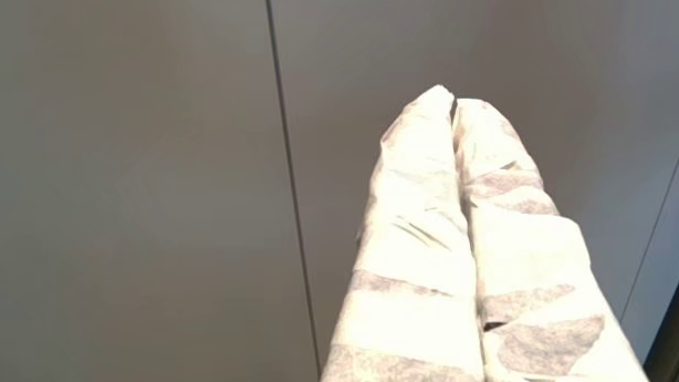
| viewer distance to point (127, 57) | 71.9 cm |
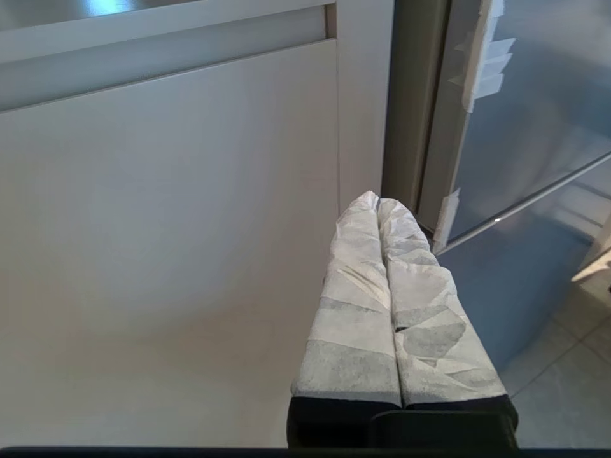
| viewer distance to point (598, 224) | 93.1 cm |
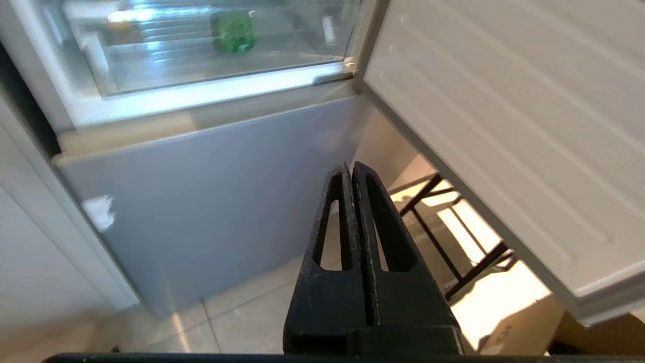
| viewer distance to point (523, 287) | 149.8 cm |
